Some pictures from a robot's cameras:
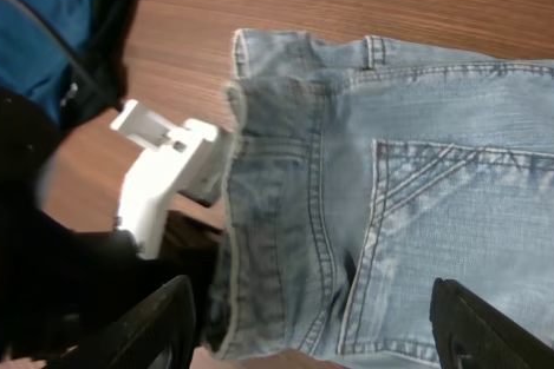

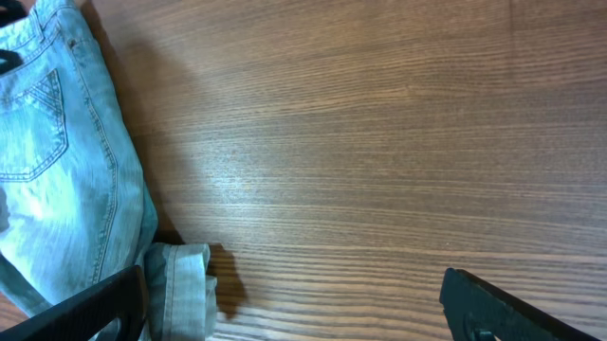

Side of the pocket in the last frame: left.
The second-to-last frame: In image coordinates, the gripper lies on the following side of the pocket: left.
